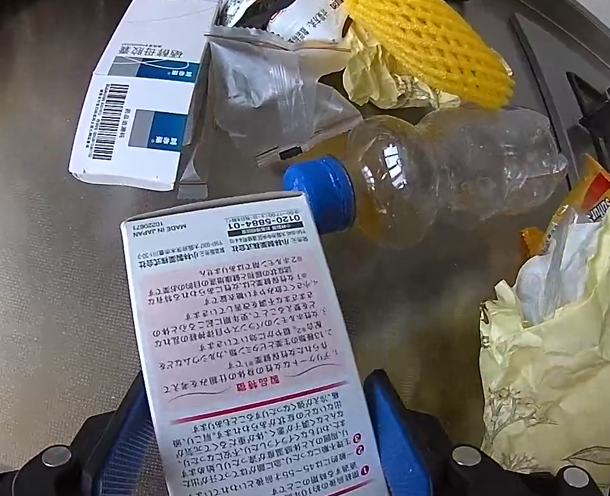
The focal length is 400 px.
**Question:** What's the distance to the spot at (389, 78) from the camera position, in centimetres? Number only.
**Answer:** 19.6

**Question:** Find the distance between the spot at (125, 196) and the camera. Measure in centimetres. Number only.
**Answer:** 16.9

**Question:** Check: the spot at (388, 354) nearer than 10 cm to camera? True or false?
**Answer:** false

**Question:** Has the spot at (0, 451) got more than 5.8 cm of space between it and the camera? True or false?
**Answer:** true

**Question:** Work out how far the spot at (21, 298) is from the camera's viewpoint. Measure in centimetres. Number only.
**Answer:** 13.9

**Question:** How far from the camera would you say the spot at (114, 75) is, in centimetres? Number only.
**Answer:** 14.0

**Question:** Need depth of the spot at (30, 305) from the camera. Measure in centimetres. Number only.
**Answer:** 13.9

